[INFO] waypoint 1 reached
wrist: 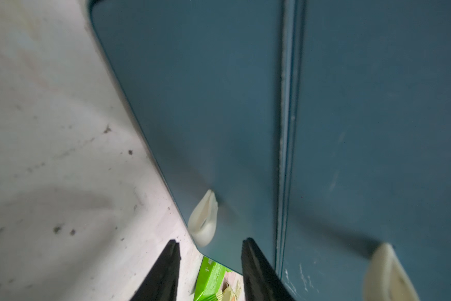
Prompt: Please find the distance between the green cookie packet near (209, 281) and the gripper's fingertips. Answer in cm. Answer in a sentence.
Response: The straight-line distance between the gripper tips and the green cookie packet near (209, 281) is 11.3 cm.

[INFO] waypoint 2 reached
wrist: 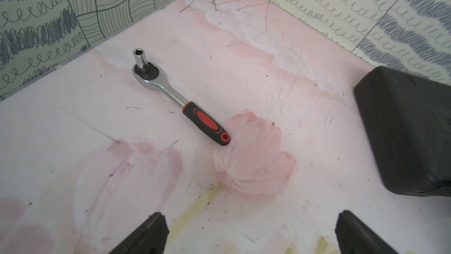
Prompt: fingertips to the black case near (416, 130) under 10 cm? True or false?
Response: False

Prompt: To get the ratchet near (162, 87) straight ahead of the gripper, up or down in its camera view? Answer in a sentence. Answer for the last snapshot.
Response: In the wrist camera frame, the gripper points at the ratchet near (162, 87) by going up.

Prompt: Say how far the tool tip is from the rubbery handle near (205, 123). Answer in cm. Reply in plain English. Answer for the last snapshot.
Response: Straight-line range from the fingertips to the rubbery handle near (205, 123): 13.8 cm.

